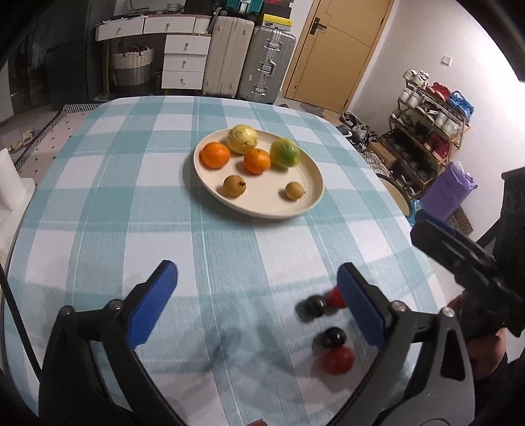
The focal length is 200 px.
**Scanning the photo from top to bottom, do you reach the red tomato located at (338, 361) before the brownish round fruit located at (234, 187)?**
No.

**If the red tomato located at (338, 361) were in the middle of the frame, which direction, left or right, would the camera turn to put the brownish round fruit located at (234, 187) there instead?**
Left.

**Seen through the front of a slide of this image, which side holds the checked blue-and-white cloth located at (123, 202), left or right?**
Left.

